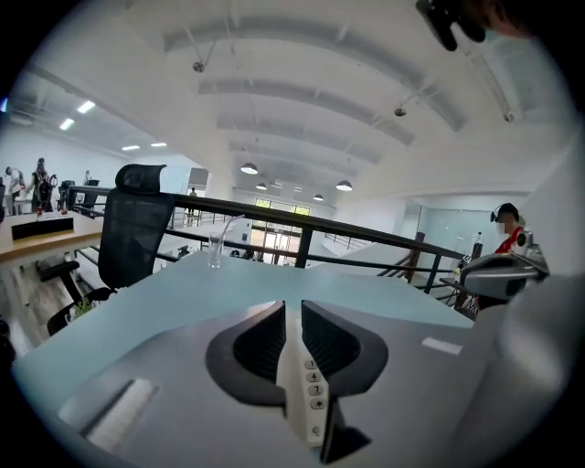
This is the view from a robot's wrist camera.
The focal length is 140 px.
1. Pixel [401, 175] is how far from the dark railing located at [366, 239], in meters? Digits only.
3.74
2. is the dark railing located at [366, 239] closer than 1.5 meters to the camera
yes
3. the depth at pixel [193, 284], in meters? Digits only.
0.35
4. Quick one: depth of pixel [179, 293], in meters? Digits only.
0.30
